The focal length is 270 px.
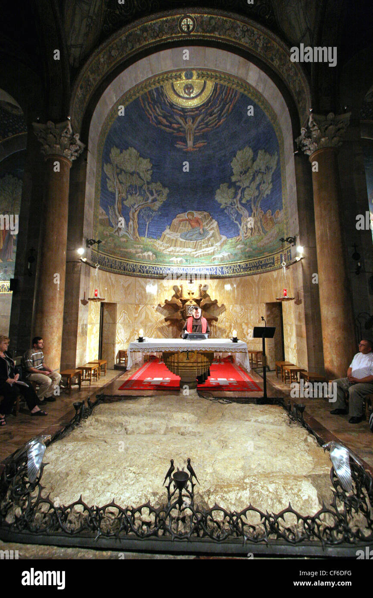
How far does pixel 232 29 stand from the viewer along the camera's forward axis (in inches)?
370

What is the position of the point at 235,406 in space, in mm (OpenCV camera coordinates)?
(1059, 2316, 5824)

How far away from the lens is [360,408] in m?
5.12

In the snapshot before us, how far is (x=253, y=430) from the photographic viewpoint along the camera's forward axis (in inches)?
179

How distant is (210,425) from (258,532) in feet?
7.91

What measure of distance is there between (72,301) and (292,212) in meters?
7.93

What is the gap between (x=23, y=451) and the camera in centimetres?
284

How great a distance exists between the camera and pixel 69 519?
8.21 ft

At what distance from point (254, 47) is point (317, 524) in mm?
12858

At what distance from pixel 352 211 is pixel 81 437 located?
9.06 m

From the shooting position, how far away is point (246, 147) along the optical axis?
12.2 metres

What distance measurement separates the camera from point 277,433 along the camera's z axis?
441cm

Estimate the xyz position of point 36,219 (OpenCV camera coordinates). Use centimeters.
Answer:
(-488, -258, 881)

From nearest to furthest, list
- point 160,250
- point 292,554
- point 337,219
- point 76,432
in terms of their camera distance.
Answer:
point 292,554
point 76,432
point 337,219
point 160,250

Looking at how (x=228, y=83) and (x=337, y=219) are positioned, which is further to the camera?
(x=228, y=83)

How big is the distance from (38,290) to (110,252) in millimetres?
4059

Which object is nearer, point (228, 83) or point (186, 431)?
point (186, 431)

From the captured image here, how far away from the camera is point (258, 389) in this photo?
746 cm

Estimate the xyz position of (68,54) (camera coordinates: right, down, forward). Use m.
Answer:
(-3.65, -7.55, 8.38)

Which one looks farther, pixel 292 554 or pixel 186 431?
pixel 186 431

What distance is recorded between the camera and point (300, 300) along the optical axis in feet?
28.2

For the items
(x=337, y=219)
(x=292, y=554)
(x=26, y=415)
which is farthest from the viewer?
(x=337, y=219)

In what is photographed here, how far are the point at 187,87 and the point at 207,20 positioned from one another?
2521mm
